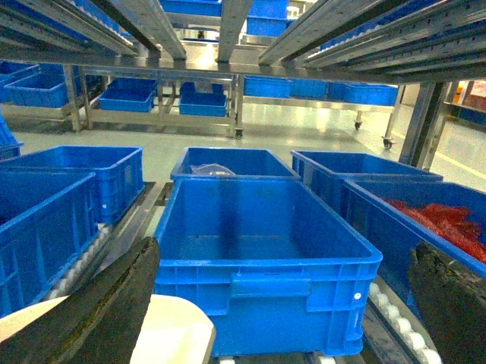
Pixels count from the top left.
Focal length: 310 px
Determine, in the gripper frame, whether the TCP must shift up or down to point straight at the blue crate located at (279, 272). Down
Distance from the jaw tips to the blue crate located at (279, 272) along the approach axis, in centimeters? ~21.3 cm
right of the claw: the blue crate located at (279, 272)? Yes
